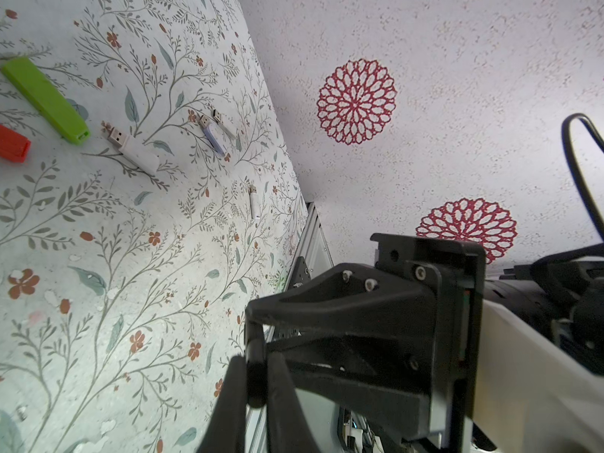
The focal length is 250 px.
<question>Distance to point (456, 154) exceeds distance to point (412, 414) by how much, in centimeters? Digits only.</question>
<answer>52.5</answer>
<question>Camera distance of point (163, 113), in centimeters? Digits only.</question>
<answer>26.8</answer>
<question>Distance from point (411, 205) to point (388, 144), in centimeters? Digits only.</question>
<answer>17.5</answer>
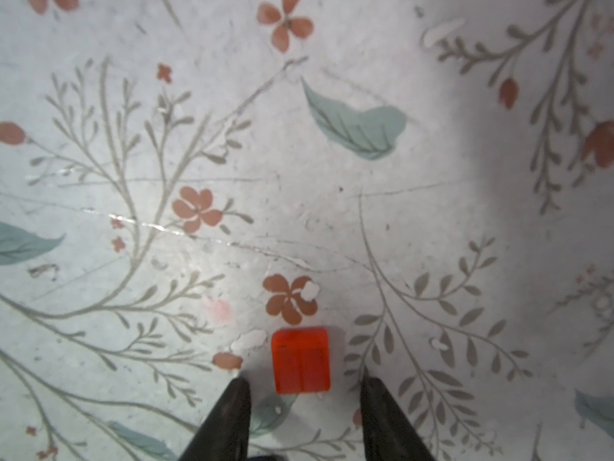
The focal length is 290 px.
<question>Camera distance of point (384, 284), in centimeters? Digits only.</question>
<answer>8.8</answer>
<question>Distance from point (66, 367) to point (384, 284), in centimeters? Digits only.</question>
<answer>10.5</answer>
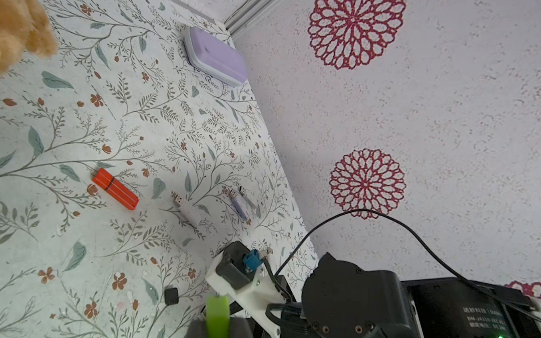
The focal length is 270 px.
<question>Camera distance of point (1, 94), in centimeters? Digits only.</question>
<answer>20.4</answer>
<question>Distance from point (501, 281) to point (259, 182), in centimeters? Digits only.</question>
<answer>57.7</answer>
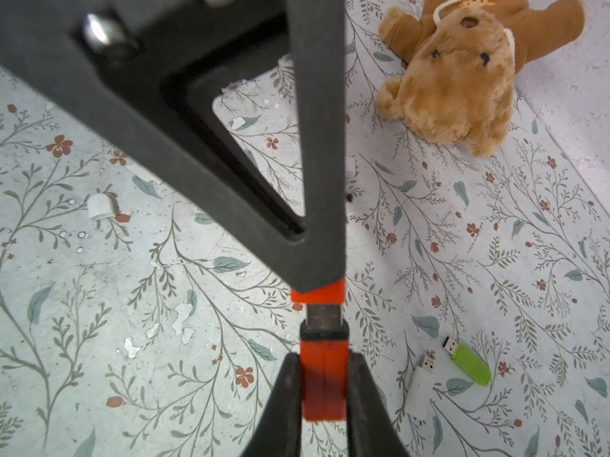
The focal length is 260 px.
<question>Camera distance of point (414, 305), in centimeters? Digits only.</question>
<answer>26.1</answer>
<question>Distance from point (68, 265) to point (48, 360), in centimeters? Digits only.</question>
<answer>6.5</answer>
